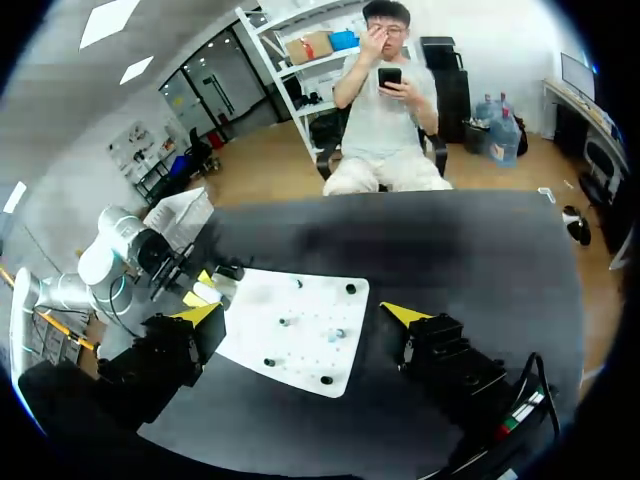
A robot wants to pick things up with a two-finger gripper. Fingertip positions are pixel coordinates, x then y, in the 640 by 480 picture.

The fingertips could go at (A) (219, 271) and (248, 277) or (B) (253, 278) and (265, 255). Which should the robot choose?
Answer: A

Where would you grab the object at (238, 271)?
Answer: [[229, 285], [240, 264]]

